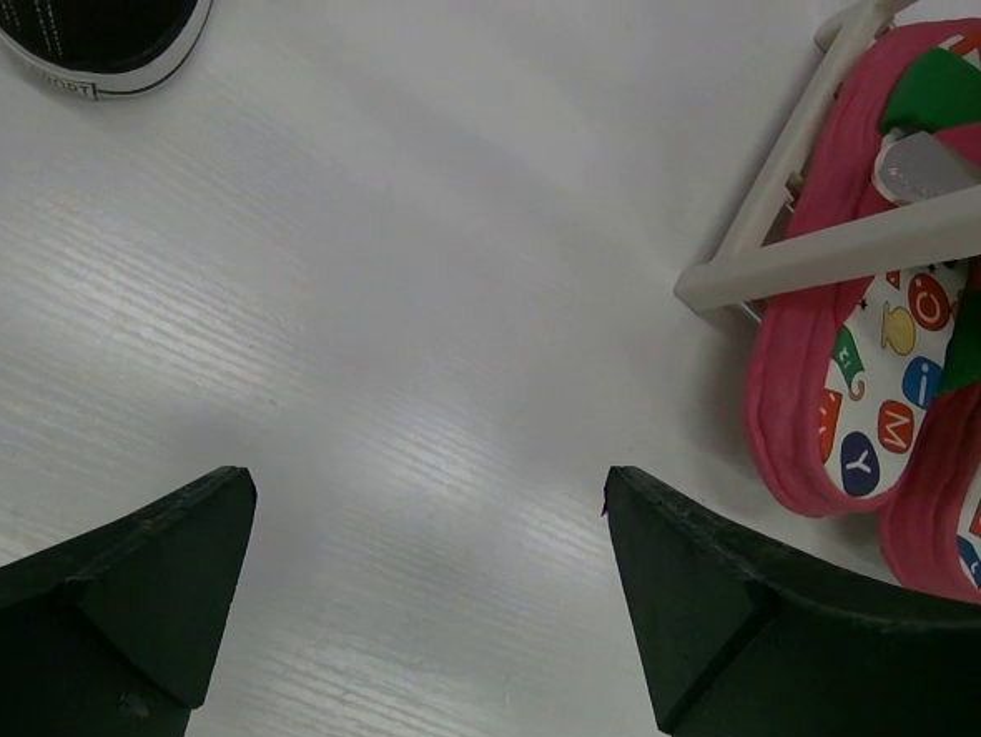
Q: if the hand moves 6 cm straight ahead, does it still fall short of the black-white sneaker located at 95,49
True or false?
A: true
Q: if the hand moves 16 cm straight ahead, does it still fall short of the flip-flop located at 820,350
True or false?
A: false
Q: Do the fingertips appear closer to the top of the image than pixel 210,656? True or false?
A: true
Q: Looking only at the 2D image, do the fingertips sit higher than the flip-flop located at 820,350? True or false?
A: false
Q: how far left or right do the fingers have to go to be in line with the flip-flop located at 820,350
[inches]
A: 6.1 to the right
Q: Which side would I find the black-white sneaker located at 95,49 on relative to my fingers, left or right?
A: left
